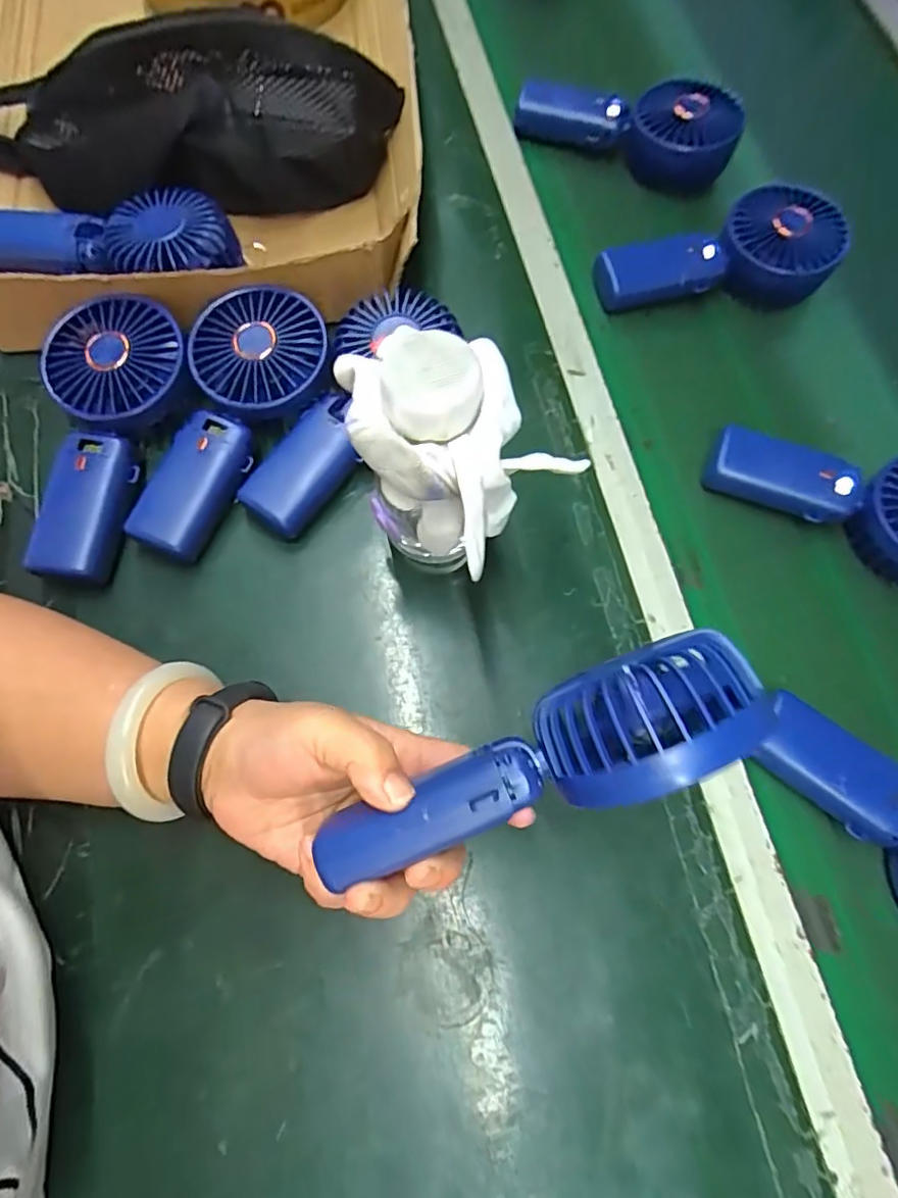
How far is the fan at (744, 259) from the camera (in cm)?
43.8
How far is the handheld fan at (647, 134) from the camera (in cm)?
49.0
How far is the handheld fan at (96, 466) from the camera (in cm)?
36.4
